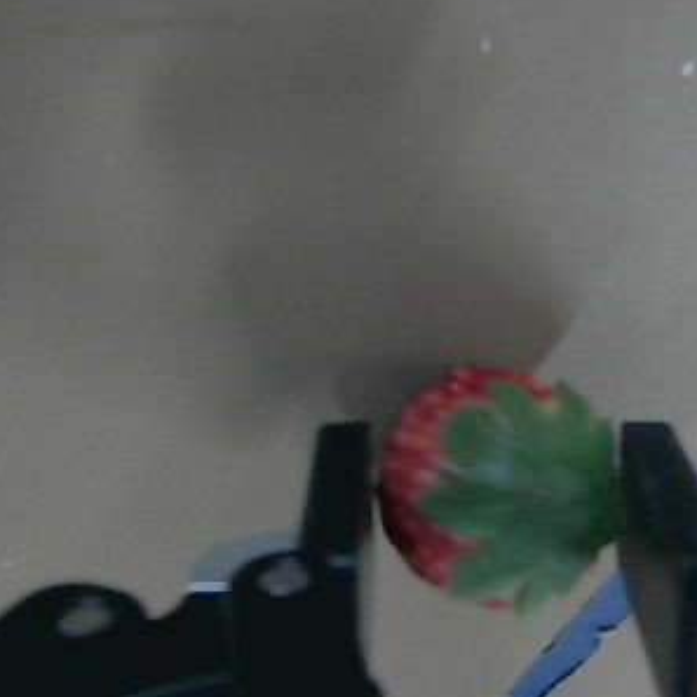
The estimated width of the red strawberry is 1.3 in.
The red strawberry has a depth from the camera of 5.3 in.
